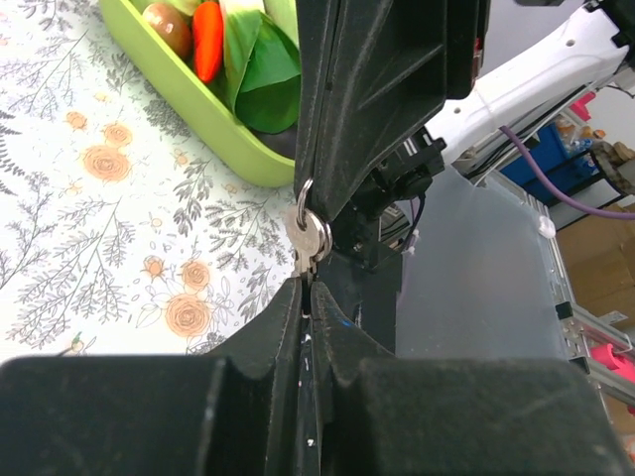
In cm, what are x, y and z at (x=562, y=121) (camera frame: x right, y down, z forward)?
(148.4, -70.6, 226.2)

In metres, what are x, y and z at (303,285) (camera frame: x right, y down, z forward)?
(-0.002, 0.015, 0.137)

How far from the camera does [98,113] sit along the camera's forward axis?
40.2 cm

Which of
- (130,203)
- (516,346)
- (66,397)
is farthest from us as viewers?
(516,346)

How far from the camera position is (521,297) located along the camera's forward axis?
2.211 ft

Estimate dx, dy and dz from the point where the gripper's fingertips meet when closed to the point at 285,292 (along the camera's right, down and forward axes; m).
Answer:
(-0.007, -0.001, -0.022)

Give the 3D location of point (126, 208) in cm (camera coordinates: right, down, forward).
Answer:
(-17.4, -3.1, 36.8)

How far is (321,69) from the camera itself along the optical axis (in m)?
0.122

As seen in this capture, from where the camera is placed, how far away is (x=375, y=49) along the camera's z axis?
0.128 metres

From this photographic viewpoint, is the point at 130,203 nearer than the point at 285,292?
No

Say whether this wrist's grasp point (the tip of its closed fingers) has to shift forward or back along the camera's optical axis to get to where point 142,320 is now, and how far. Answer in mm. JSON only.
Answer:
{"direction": "forward", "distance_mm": 178}

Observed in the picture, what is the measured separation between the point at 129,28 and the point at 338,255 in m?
0.341

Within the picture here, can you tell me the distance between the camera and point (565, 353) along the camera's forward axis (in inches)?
26.04

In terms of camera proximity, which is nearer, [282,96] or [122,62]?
[282,96]

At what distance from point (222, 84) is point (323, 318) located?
0.375 m

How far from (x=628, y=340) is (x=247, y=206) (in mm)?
791

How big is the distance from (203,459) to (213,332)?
335 millimetres

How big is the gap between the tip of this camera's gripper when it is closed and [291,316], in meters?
0.042

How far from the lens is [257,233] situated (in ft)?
1.427

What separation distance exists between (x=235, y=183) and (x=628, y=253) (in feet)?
6.565

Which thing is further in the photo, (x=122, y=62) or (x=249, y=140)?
(x=122, y=62)

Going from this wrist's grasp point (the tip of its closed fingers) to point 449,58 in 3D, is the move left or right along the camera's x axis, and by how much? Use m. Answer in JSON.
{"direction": "right", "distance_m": 0.056}

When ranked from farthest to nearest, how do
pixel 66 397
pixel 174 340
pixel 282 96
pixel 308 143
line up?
pixel 282 96, pixel 174 340, pixel 308 143, pixel 66 397

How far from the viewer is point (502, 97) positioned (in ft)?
1.344

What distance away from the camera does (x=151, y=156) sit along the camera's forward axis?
16.15 inches

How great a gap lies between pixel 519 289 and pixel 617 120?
7.169 feet

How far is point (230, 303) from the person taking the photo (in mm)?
377
